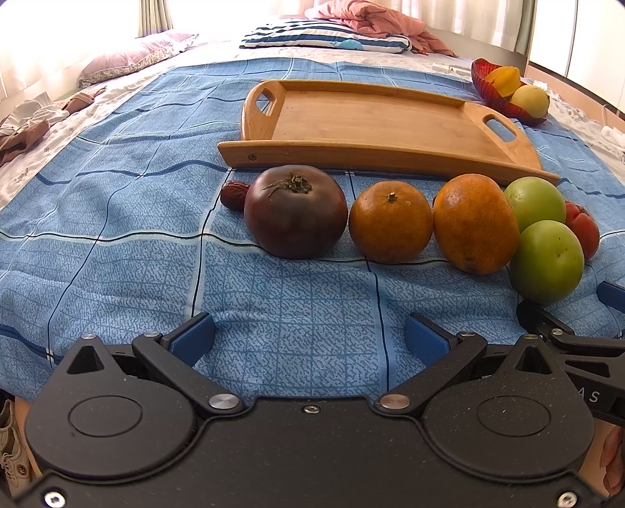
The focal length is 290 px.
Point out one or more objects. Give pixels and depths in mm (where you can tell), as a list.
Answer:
- dark purple tomato (296, 211): 161 mm
- blue checked bed cover (117, 242): 183 mm
- red ribbed tomato (584, 231)
- wooden tray (375, 121): 333 mm

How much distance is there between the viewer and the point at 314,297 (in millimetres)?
157

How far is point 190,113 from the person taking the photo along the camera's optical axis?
0.367m

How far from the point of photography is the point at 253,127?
264 mm

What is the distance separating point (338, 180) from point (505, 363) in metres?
0.200

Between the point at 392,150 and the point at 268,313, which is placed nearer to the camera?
the point at 268,313

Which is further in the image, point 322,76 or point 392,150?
point 322,76

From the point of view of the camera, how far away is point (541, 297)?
141mm

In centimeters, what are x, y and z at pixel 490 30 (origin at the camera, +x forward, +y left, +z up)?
(115.8, -109.6, 132.9)

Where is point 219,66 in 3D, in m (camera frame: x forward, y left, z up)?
(0.585, 0.223, 0.437)

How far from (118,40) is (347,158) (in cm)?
156.4

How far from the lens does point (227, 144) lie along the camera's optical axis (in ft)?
0.789

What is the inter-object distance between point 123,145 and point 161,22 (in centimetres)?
148.2

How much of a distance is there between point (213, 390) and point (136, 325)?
10.8 cm

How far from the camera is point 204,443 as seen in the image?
0.045m

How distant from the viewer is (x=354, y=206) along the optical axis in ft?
0.567

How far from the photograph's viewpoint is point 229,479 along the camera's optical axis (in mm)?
37

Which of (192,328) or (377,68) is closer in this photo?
(192,328)
